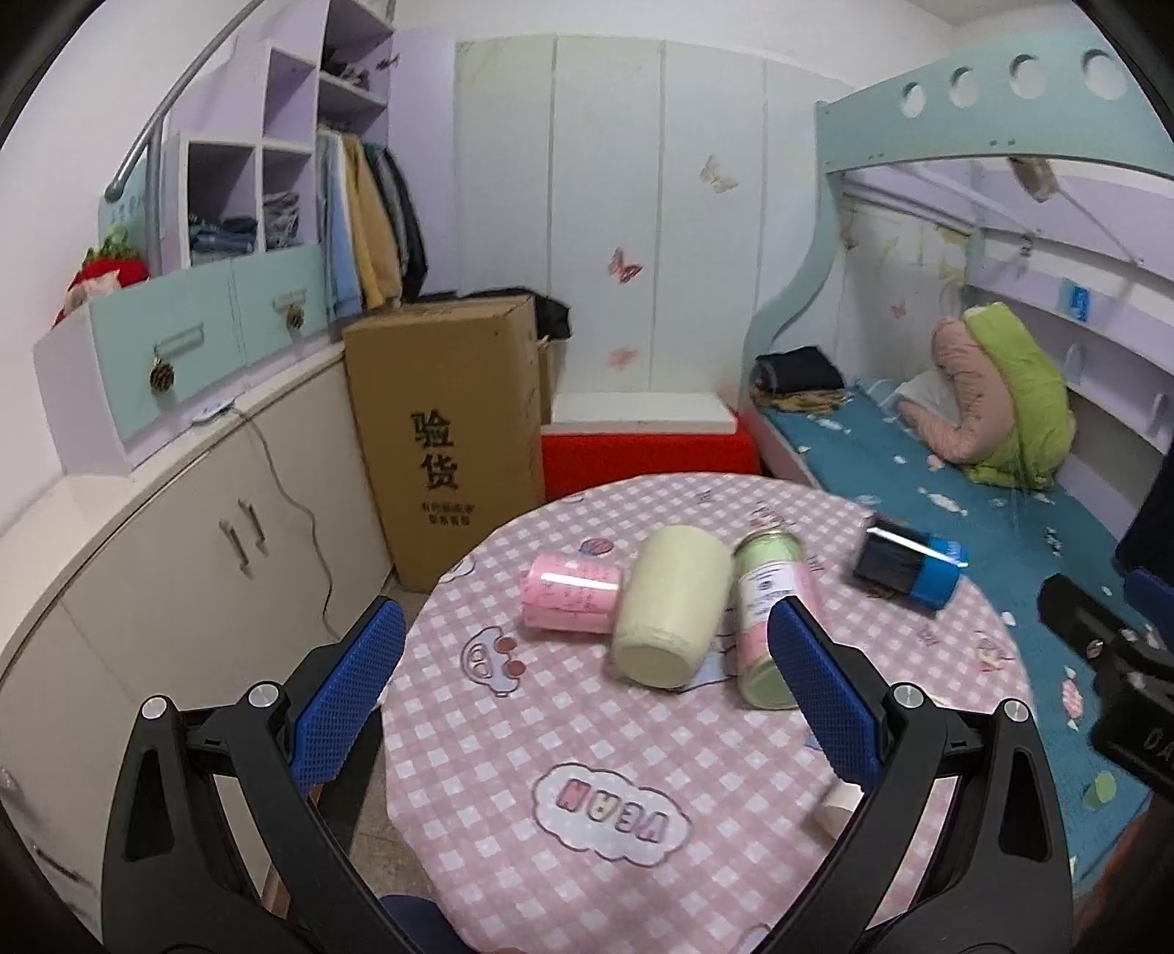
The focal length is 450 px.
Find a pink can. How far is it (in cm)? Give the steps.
Pixel: (569, 594)
Opposite edges: (567, 631), (575, 557)
Size in the image = sqrt((575 - 567)^2 + (631 - 557)^2) = 74 px
True size: about 5.7 cm
Depth = focal length * true size / size in the image = 450 * 5.7 / 74 = 34.7 cm
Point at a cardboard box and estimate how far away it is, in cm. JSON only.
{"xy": [442, 379], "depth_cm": 100.4}
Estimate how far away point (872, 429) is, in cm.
138.0
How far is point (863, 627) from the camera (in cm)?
32.8
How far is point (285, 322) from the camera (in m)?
0.860
